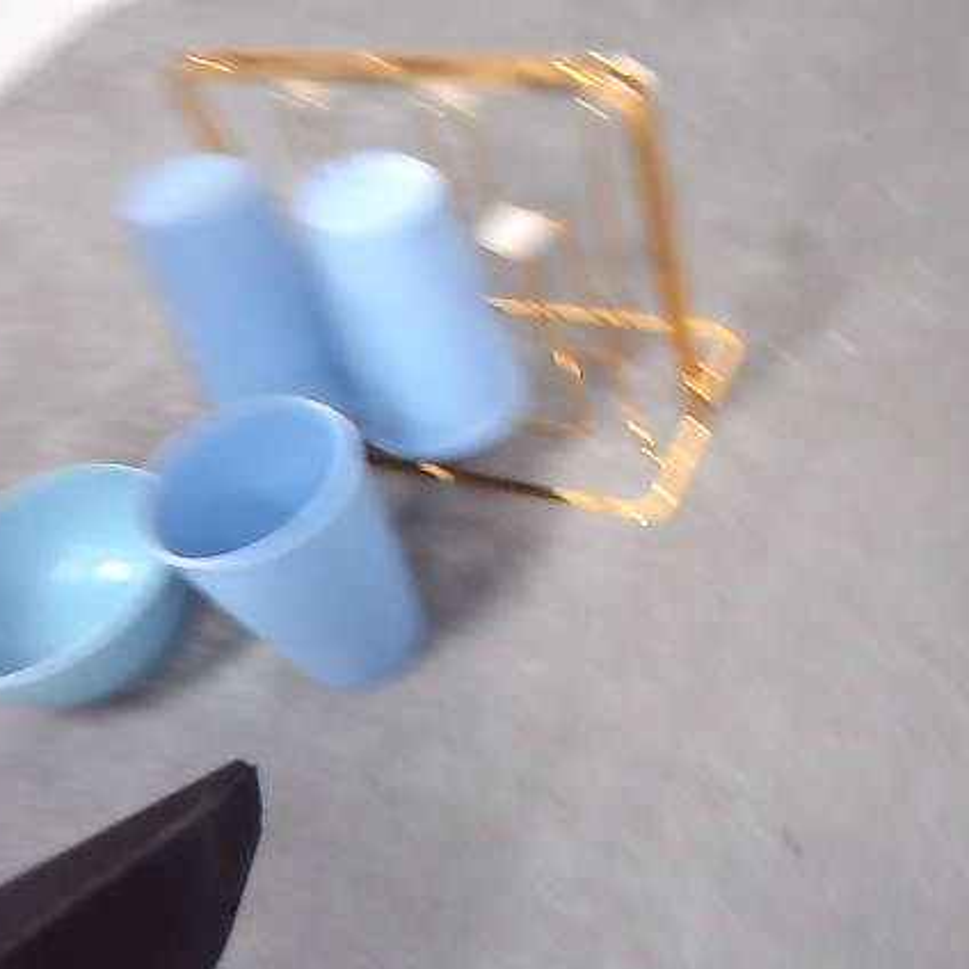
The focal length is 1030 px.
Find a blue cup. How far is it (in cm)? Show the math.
Location: (234, 519)
Edges: (224, 407), (329, 684)
Apparent size = √((329 − 224)² + (684 − 407)²) = 296 px
Actual size ≈ 12.1 cm
Distance from the camera = focal length × actual size ÷ apparent size = 1030 × 12.1 ÷ 296 = 42.1 cm
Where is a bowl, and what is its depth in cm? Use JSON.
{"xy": [51, 604], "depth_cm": 48.9}
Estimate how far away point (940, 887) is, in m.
0.35
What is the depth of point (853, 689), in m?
0.40
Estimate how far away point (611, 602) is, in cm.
44.9
